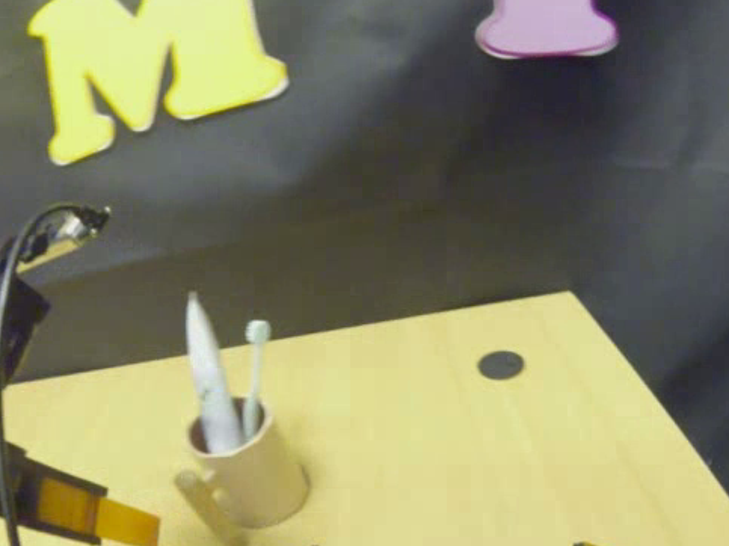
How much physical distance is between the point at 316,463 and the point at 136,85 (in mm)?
534

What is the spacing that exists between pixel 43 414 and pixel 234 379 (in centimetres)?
33.4

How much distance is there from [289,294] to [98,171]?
32.3cm

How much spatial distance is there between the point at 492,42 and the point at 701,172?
32.7cm

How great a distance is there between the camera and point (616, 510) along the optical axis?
318mm

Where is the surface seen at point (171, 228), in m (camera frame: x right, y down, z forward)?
(-0.243, -0.074, 0.598)

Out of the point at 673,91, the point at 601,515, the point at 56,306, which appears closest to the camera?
the point at 601,515

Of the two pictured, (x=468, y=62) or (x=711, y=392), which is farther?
(x=711, y=392)

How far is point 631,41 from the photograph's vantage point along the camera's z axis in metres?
0.473

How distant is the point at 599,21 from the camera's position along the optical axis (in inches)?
18.27

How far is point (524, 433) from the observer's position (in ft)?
1.409

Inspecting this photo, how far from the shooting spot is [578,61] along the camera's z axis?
0.494 metres

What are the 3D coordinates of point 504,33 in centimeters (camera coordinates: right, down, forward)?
(13.8, -31.4, 48.5)

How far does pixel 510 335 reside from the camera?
0.597 m

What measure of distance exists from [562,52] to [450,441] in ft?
1.631

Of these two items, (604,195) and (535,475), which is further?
(604,195)

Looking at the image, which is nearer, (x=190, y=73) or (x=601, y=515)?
(x=601, y=515)

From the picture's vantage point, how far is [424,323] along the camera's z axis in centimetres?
65.6

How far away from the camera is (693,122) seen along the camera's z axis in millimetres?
510

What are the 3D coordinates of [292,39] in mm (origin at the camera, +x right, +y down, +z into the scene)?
(-89, -302, 501)

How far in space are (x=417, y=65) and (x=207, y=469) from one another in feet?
1.623

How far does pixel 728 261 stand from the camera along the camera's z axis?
23.28 inches

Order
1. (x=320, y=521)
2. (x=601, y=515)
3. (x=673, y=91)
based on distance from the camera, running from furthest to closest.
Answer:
(x=673, y=91) → (x=320, y=521) → (x=601, y=515)
